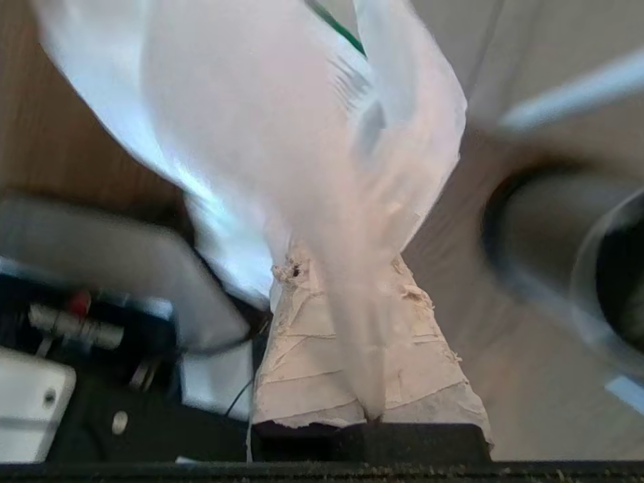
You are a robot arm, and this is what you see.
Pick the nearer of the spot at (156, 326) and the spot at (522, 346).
The spot at (156, 326).

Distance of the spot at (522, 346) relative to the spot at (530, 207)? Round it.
27 centimeters.

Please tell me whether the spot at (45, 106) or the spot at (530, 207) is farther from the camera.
The spot at (45, 106).

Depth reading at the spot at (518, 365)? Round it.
79 centimeters.

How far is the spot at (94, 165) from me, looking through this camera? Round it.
79 centimeters.

